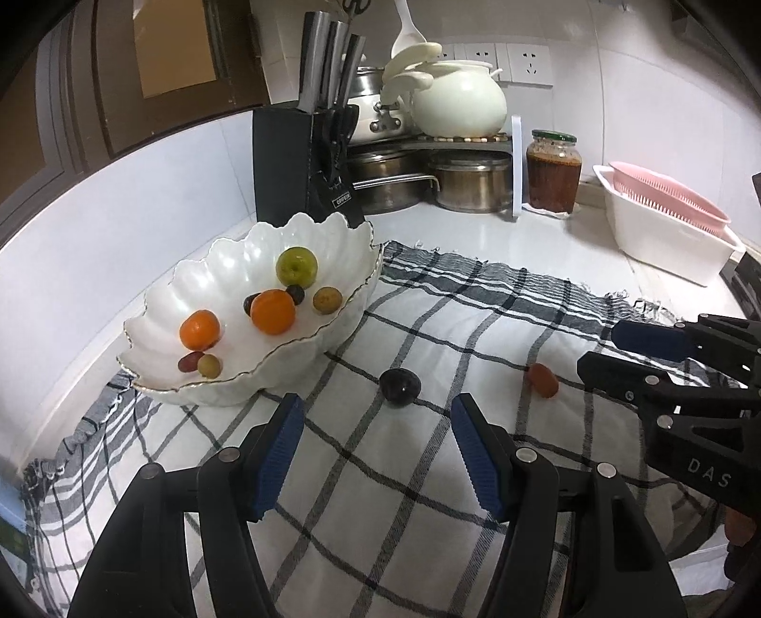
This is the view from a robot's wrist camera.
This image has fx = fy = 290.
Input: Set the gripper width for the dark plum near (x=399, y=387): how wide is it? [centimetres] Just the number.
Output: 2.7
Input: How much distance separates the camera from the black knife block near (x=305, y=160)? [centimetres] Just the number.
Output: 30.9
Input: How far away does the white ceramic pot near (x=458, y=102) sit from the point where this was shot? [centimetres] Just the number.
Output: 31.3
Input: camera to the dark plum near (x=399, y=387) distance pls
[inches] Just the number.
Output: 7.6
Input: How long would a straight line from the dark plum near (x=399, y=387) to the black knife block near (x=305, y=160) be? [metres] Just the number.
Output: 0.286
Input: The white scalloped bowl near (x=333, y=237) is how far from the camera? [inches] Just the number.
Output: 13.0
